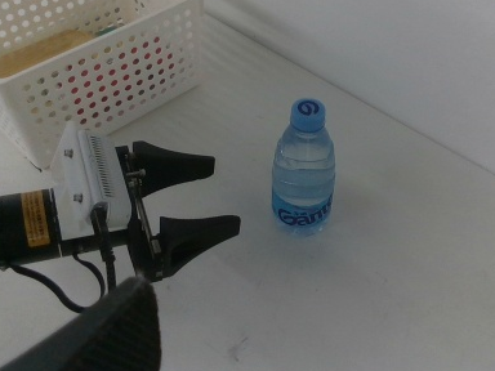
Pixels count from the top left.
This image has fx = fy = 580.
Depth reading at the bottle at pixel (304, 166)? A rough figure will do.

approximately 22 inches

